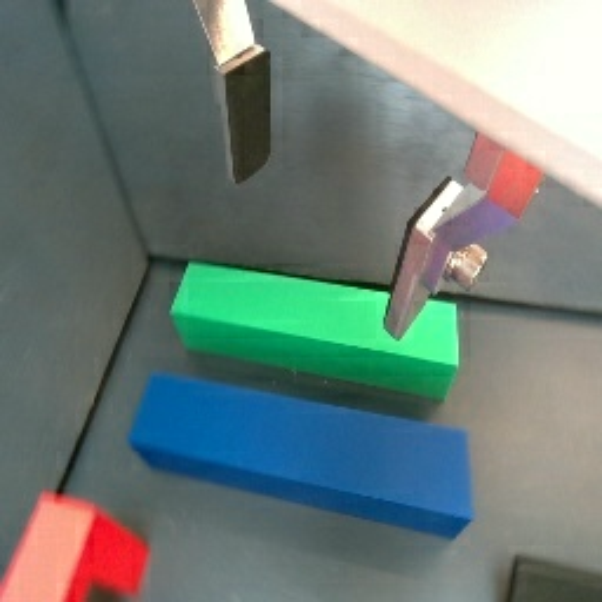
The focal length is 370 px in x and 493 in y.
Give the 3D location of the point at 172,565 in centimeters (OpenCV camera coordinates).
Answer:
(-7.4, 12.0, 22.3)

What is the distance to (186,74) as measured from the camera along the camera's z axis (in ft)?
1.022

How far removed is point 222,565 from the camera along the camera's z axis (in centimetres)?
22.1

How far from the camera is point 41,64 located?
299 mm

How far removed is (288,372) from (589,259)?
9.20 inches

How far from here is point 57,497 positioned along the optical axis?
247 mm

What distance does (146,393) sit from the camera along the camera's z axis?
0.775 ft

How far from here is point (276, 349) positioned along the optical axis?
0.266m

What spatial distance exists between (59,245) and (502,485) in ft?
1.101

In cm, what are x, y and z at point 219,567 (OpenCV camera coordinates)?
(-4.5, 12.0, 22.0)

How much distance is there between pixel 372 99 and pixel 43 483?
1.016ft

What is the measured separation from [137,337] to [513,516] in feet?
0.936

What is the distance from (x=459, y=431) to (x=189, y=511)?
0.171 m

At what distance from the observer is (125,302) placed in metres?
0.306

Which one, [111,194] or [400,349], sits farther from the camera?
[111,194]

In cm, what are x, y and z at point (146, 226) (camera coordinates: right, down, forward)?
(-13.4, -5.2, 33.4)

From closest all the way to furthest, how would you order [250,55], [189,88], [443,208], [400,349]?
[443,208], [250,55], [400,349], [189,88]

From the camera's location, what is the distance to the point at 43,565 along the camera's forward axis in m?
0.165

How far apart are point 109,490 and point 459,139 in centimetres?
31.4

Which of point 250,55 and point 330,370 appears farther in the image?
point 330,370

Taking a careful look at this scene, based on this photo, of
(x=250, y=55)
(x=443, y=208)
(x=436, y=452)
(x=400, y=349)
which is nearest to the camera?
(x=443, y=208)

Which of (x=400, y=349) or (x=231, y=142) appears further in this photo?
(x=400, y=349)

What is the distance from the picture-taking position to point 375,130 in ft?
0.945
